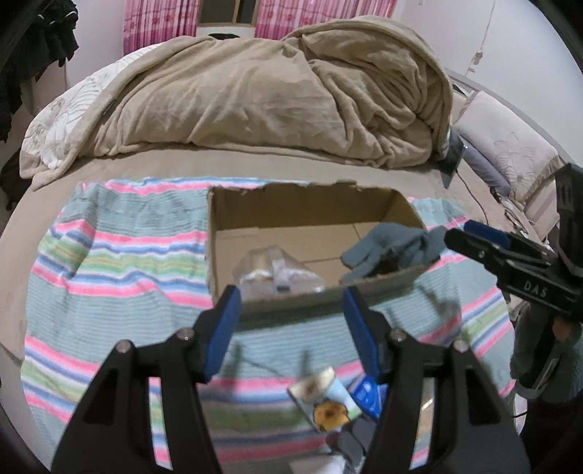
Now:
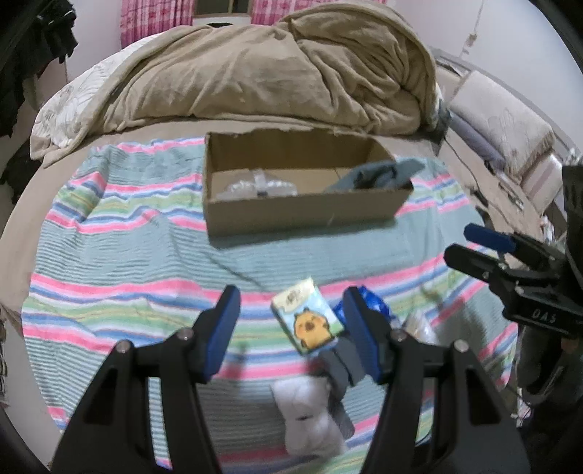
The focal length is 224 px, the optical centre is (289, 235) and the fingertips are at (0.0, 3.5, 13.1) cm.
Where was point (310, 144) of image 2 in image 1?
[329, 200]
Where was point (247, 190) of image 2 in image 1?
[266, 284]
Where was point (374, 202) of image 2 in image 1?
[399, 278]
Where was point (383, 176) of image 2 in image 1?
[411, 247]
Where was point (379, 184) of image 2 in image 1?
[406, 257]
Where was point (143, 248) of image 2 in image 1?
[142, 326]
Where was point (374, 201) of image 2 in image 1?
[399, 278]
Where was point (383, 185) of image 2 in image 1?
[411, 258]
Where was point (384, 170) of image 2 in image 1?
[413, 241]
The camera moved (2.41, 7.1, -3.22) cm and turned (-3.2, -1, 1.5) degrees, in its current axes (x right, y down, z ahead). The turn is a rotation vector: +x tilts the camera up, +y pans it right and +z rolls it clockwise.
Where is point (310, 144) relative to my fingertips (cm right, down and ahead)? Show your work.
In image 1: (329, 200)
Lens distortion: too large to triangulate
Depth ≈ 30.5 cm
Right of the camera ≈ 3.0 cm
Down from the camera ≈ -13.2 cm
Offset = (right, down, depth) - fingertips = (3.0, -13.2, 30.5) - (0.0, 3.5, 13.1) = (3.0, -16.7, 17.4) cm
Between the fingers? no
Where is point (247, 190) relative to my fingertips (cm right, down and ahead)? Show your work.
In image 1: (266, 284)
Lens distortion: small
With the camera's turn undone = (266, 284) rotated by (3.2, 1, -1.5) degrees = (271, 271)
Parallax in y = 271 - 190 = 81 px
Pixels from centre = 271 - 235 = 36 px
Depth = (focal length · move down - pixels from centre · move ahead) / parallax = (224 · 7.1 - 36 · (-3.22)) / 81 = (1590.4 - (-115.92)) / 81 = 1706.32 / 81 = 21.1 cm
Right of the camera = (x - centre x) · depth / focal length = (247 - 289) · 21.1 / 224 = -4.0 cm
Down from the camera = (y - centre y) · depth / focal length = (190 - 235) · 21.1 / 224 = -4.2 cm
Offset = (right, down, depth) - fingertips = (-4.0, -4.2, 21.1) - (0.0, 3.5, 13.1) = (-4.0, -7.7, 8.0) cm
Between the fingers? no
